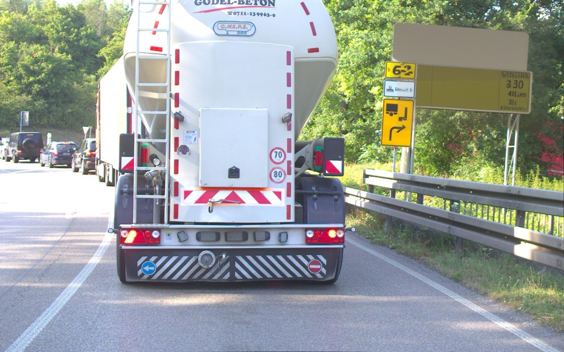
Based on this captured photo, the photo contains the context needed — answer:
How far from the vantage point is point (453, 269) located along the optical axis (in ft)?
41.1

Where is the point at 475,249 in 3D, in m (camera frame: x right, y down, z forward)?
(2.62, 1.03, 13.49)

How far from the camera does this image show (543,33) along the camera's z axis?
25726 millimetres

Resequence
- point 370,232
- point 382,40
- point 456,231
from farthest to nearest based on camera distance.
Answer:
point 382,40 → point 370,232 → point 456,231

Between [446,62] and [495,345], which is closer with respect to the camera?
[495,345]

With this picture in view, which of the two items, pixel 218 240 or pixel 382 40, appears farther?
pixel 382 40

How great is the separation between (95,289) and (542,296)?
4711 millimetres

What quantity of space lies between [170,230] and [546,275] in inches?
177

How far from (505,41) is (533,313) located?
12.9 meters

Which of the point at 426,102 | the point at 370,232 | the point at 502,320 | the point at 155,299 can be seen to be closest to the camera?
the point at 502,320

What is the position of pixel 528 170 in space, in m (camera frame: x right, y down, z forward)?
(6.91, -0.05, 27.94)

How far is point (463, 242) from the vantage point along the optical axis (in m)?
14.2

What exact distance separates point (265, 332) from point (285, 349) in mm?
663

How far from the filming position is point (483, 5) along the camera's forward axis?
27.3 metres

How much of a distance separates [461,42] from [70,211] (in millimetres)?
9562

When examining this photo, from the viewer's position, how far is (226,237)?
10764 mm

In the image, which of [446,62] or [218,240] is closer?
[218,240]

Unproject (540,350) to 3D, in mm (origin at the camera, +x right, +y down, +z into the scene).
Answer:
(2037, 1381, 7861)

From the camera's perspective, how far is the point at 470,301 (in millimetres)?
10507

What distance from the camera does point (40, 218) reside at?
21.0m

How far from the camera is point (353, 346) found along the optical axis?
7.88m

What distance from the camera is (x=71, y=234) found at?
1718 cm

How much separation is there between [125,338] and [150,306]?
1756 mm
